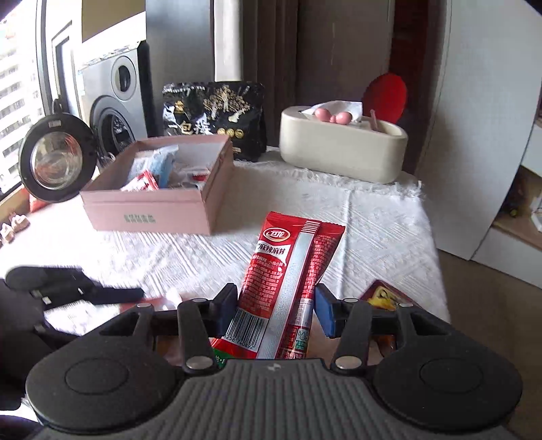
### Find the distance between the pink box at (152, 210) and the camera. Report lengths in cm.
~29.8 cm

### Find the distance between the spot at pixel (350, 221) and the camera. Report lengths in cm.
~35.6 cm

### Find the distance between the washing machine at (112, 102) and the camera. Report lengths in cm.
~81.6 cm

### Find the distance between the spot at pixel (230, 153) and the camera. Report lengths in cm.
~43.1 cm

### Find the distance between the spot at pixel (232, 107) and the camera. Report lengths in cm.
~45.8 cm

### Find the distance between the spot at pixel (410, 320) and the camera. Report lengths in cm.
~7.2 cm

